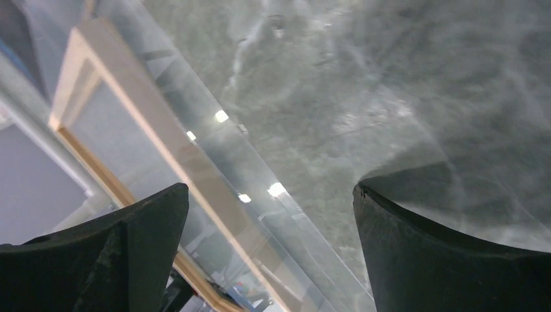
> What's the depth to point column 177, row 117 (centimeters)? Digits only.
21.9
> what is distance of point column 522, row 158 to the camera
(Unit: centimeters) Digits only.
9.5
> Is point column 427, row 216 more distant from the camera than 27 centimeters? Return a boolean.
false
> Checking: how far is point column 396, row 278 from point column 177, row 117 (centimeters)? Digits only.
18.6
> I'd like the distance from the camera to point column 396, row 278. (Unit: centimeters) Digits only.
9.5
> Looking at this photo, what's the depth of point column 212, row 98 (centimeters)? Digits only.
17.7
